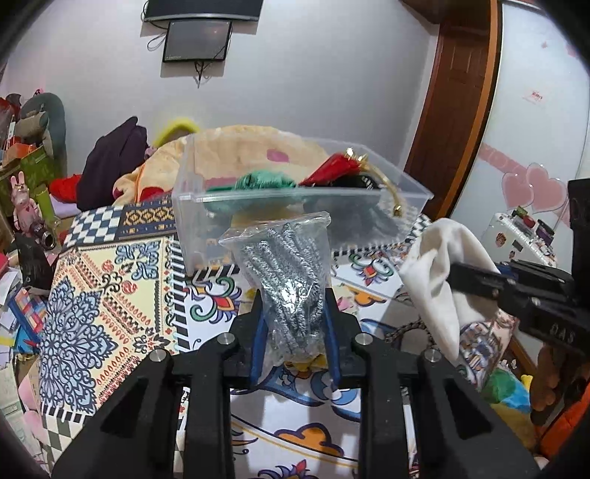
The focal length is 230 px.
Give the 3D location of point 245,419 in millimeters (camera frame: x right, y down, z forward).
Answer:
(-29, 107, 102)

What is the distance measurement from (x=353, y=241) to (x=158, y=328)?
0.194 metres

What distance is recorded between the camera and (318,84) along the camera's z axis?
1.401m

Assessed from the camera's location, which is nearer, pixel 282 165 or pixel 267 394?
pixel 267 394

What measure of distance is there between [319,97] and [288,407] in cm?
180.1

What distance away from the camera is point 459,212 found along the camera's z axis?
3.782 feet

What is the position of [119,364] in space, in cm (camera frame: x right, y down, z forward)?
(-12.1, 8.6, 10.4)

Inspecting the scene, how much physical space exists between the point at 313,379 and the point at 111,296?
17.3 cm

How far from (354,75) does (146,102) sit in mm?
1537

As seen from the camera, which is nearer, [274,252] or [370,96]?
[274,252]

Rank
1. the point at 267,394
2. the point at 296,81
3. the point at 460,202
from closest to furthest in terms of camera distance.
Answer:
1. the point at 267,394
2. the point at 460,202
3. the point at 296,81

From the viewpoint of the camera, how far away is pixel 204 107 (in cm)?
122.1

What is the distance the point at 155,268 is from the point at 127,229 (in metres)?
0.078

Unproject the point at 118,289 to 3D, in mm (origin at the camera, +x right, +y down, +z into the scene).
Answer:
(-151, 43, 149)

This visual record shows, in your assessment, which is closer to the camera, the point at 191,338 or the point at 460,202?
the point at 191,338

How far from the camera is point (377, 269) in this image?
0.223m

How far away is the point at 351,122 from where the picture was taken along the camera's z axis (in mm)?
1709

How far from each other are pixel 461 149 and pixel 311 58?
4.737 ft

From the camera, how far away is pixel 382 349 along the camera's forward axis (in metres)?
0.070

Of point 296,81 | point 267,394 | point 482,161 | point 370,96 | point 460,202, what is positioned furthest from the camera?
point 370,96

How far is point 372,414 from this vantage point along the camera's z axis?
4.4 centimetres

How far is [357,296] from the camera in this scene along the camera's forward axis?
0.629ft

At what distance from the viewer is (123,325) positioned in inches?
5.03
